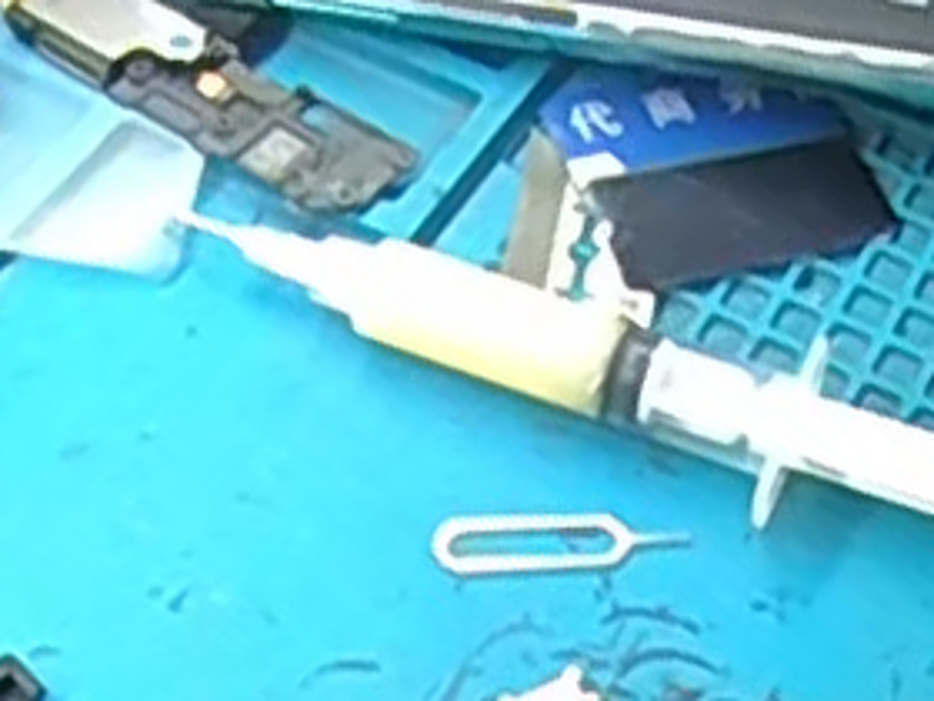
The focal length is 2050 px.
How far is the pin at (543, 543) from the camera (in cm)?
26.5
